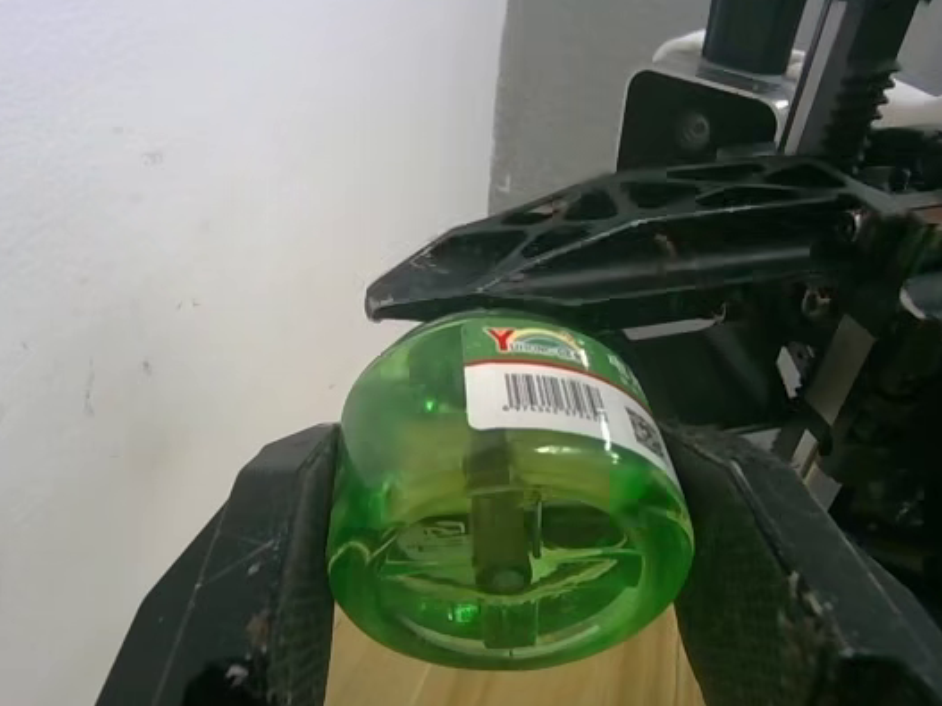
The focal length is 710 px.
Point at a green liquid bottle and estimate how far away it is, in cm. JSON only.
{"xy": [512, 531], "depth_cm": 7.6}
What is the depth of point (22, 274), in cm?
22.5
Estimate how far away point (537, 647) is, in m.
0.09
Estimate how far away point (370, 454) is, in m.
0.08
